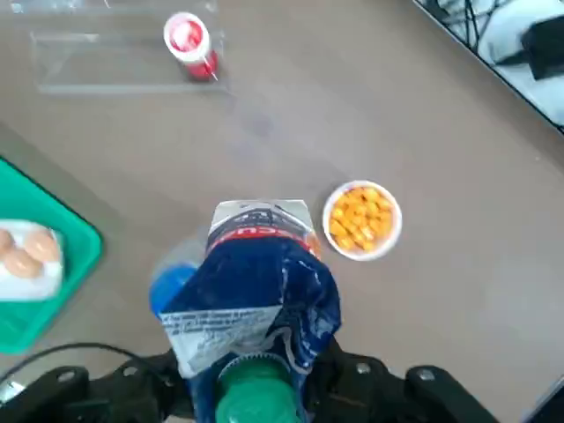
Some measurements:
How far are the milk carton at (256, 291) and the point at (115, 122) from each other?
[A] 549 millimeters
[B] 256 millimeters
[A]
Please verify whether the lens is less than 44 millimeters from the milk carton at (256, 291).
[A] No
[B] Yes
[A]
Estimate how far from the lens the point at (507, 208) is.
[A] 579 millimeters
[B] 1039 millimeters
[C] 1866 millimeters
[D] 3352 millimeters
[A]
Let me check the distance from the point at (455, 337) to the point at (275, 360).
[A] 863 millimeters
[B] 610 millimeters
[B]
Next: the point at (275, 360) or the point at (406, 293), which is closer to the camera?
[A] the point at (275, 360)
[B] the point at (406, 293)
[A]
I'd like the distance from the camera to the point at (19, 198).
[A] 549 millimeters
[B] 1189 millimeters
[A]
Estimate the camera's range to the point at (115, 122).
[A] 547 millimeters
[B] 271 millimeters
[A]
